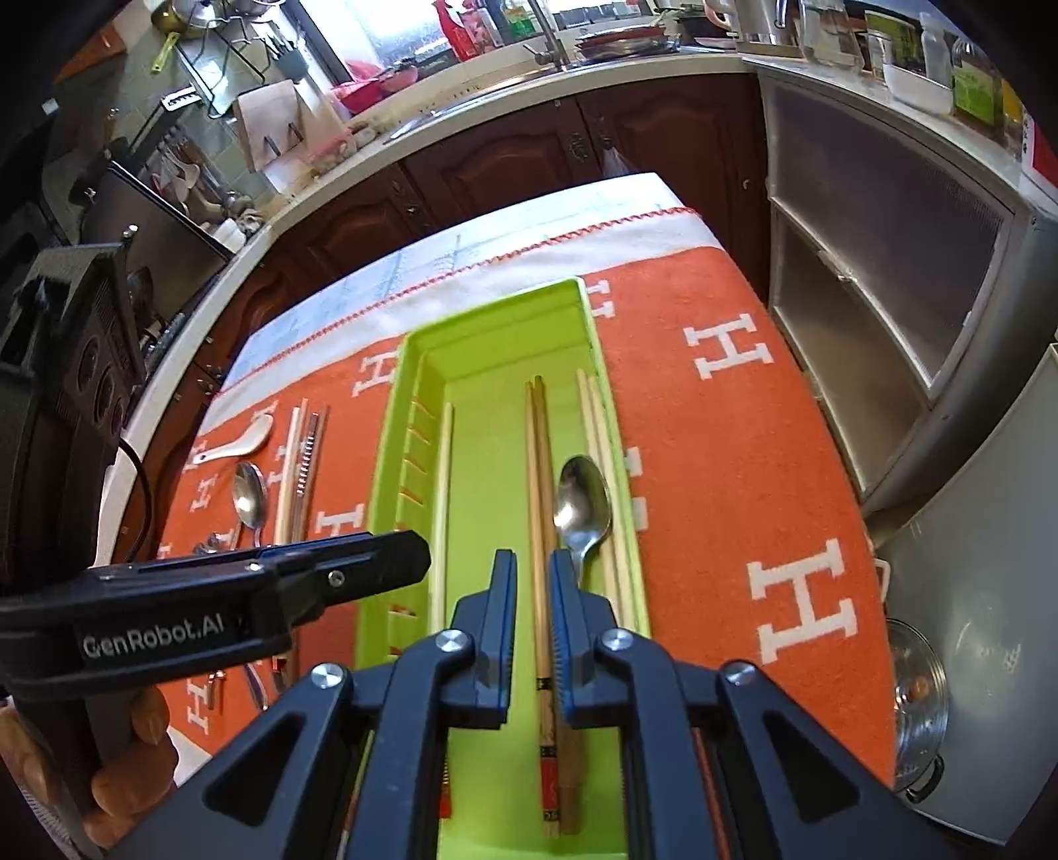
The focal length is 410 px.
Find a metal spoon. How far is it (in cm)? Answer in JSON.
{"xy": [582, 503], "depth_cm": 18.5}
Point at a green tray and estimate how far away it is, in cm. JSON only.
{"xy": [475, 359], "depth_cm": 26.0}
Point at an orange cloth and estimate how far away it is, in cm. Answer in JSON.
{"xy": [740, 481], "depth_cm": 17.3}
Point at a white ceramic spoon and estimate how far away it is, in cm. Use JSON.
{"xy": [258, 431], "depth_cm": 34.6}
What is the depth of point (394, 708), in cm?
5.8
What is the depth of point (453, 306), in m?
0.329
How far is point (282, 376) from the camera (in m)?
0.397
